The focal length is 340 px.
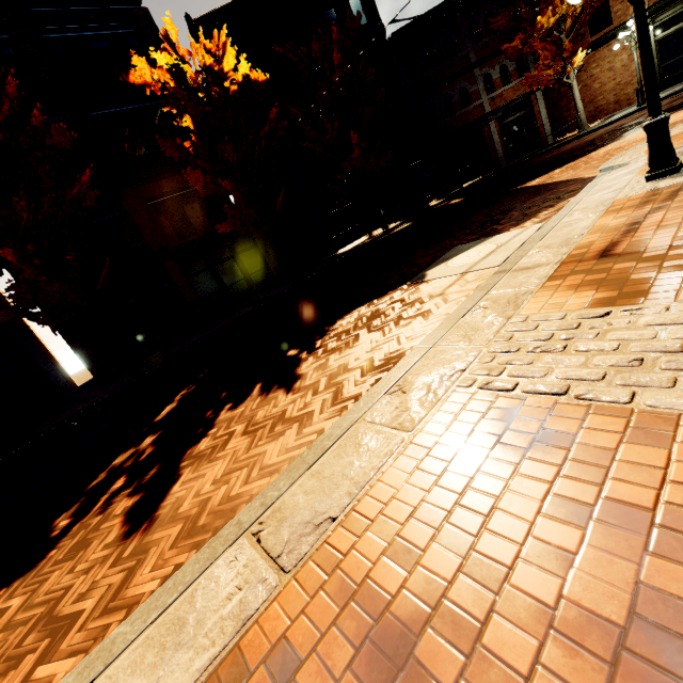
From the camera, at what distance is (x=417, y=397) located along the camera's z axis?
300cm

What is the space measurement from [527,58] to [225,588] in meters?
28.5

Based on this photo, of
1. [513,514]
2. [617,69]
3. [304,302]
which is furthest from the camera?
[617,69]

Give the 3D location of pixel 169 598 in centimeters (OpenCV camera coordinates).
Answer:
(-112, 167, 222)

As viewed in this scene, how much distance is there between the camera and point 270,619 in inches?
71.3

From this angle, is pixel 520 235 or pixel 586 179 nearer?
pixel 520 235

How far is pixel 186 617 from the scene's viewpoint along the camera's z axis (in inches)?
80.3

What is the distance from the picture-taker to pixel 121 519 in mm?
3777

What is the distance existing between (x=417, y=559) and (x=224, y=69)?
650 inches

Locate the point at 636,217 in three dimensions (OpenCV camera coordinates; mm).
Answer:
(3868, -1630, 4477)

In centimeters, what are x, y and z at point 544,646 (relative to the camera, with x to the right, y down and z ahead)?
(75, 112, 125)

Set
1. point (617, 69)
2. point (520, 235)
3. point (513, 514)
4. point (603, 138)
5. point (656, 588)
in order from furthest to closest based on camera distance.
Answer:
1. point (617, 69)
2. point (603, 138)
3. point (520, 235)
4. point (513, 514)
5. point (656, 588)

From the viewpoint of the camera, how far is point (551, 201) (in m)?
8.03

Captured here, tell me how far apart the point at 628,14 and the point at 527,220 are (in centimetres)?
2040

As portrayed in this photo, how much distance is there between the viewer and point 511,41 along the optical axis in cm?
1923

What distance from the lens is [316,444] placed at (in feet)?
9.98

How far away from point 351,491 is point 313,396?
2.09 metres

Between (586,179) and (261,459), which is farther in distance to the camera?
(586,179)

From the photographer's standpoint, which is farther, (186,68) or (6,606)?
(186,68)

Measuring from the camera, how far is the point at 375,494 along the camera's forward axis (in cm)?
225

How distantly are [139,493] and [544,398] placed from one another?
4.49 meters

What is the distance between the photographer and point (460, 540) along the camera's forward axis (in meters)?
1.74

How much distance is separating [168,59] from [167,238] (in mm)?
7124
